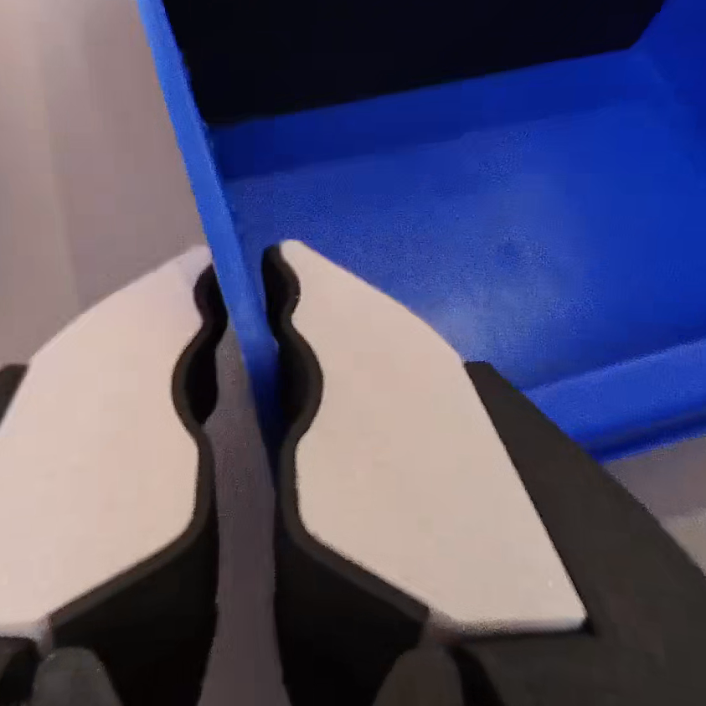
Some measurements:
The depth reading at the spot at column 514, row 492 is 8.0 cm.
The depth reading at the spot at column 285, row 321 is 10.4 cm.
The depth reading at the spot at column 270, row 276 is 12.1 cm.
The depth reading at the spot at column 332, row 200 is 22.9 cm.
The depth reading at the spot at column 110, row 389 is 8.7 cm.
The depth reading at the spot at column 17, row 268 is 20.3 cm.
